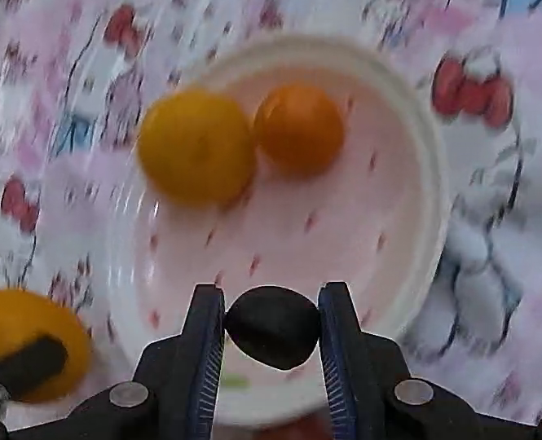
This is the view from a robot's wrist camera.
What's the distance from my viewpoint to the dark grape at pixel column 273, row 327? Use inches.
Measured from the camera, the dark grape at pixel column 273, row 327 is 4.6 inches away.

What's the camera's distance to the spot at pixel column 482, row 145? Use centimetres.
Looking through the camera, the spot at pixel column 482, row 145 is about 19.7 centimetres away.

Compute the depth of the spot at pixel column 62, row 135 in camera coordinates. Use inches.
The spot at pixel column 62, row 135 is at a depth of 13.9 inches.

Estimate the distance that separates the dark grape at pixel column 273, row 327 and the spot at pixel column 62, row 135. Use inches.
The estimated distance from the spot at pixel column 62, row 135 to the dark grape at pixel column 273, row 327 is 11.7 inches.

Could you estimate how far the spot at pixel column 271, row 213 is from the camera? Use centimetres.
From where the picture was taken, the spot at pixel column 271, row 213 is about 26.3 centimetres away.

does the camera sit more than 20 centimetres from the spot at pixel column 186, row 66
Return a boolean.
true

